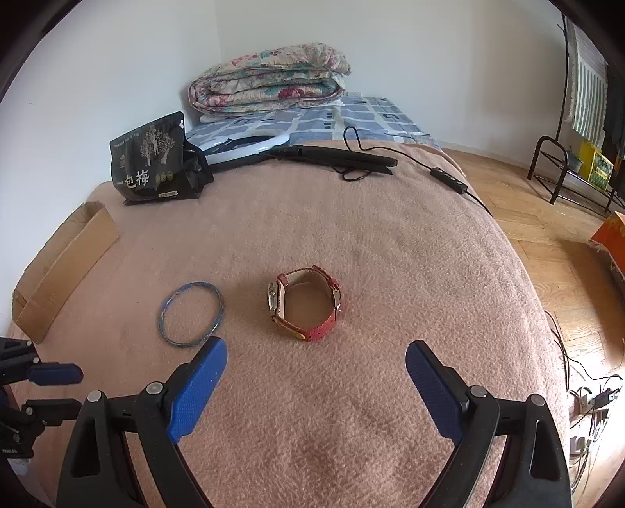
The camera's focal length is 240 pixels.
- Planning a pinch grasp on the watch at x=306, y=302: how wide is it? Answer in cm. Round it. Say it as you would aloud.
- five centimetres
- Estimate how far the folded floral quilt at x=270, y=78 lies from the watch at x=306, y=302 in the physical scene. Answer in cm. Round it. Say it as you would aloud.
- one hundred six centimetres
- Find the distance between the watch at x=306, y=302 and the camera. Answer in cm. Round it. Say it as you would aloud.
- twenty centimetres
